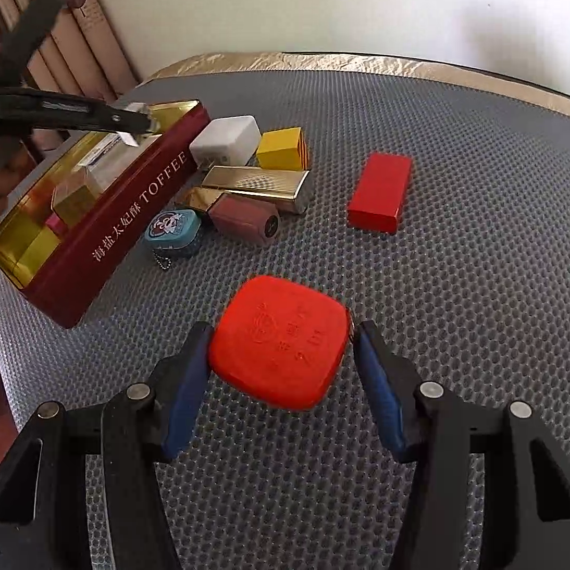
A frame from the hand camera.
### Of the yellow block at pixel (283, 148) and the red block at pixel (380, 193), how many sit further left in the photo than the red block at pixel (380, 193): none or one?
One.

### Suppose a pointer is wrongly resting on the pink cylinder at pixel (244, 216) instead of the red block at pixel (380, 193). To fix it, should it slide right or left in the picture?
Right.

### Sliding the blue keychain case at pixel (173, 229) straight sideways out of the frame, which way is the shorter trip, right or left?
Left.

### If the camera pans left, will the blue keychain case at pixel (173, 229) drift toward the middle of the frame?
Yes.

